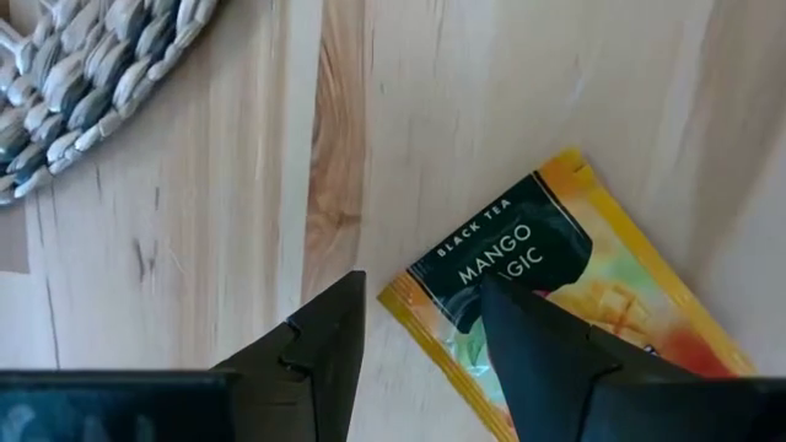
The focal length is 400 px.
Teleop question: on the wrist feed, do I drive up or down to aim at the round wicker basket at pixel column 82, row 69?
Up
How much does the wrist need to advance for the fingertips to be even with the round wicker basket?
About 0.3 in
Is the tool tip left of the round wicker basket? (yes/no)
No
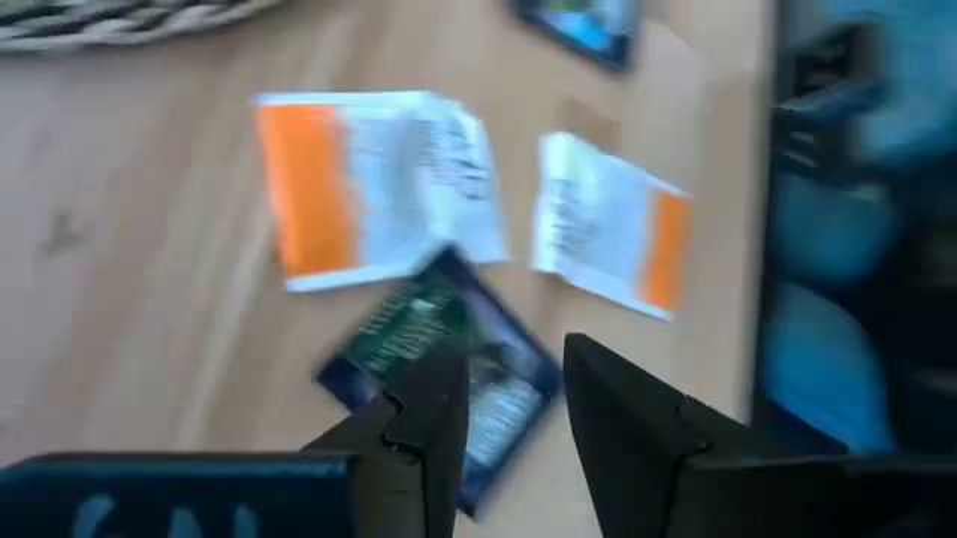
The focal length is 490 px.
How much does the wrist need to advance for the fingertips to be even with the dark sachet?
About 2.4 in
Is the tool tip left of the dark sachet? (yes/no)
No
